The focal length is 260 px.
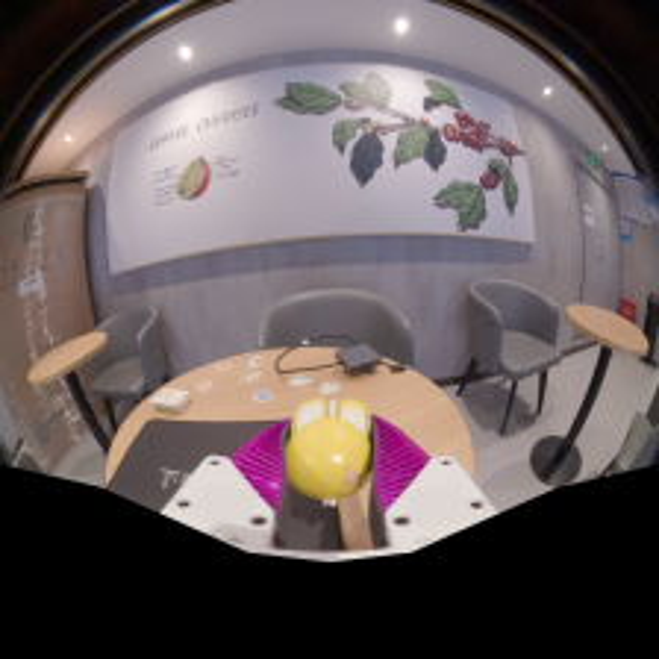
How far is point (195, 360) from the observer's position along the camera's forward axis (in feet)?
5.160

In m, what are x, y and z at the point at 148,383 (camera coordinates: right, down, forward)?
(-1.035, 0.316, 1.173)

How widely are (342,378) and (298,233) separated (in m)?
1.037

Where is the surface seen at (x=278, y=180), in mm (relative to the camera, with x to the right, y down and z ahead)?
(-272, -774, 1173)

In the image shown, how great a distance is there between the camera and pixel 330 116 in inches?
40.70

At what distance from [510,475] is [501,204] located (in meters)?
1.590

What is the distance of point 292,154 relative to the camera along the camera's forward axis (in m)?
1.119

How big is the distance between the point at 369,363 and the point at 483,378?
171.2 centimetres

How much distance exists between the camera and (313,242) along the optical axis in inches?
52.63

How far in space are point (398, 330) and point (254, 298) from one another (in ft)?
2.775

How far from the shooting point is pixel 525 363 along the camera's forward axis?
1.037 metres

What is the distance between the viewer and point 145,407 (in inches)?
14.50

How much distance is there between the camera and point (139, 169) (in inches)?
40.41

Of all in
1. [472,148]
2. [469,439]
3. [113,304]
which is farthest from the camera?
[113,304]

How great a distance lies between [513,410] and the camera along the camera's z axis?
1.308 m

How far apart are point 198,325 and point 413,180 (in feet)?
5.033

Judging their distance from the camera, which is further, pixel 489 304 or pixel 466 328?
pixel 466 328

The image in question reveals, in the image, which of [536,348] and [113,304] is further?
[113,304]

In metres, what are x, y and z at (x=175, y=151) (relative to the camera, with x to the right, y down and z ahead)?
(-0.926, -1.058, 1.029)

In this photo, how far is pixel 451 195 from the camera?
121.9 centimetres

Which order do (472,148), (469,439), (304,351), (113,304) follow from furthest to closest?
(113,304) > (472,148) > (304,351) > (469,439)

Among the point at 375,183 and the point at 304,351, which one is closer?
the point at 304,351

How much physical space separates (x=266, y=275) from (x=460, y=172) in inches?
51.35
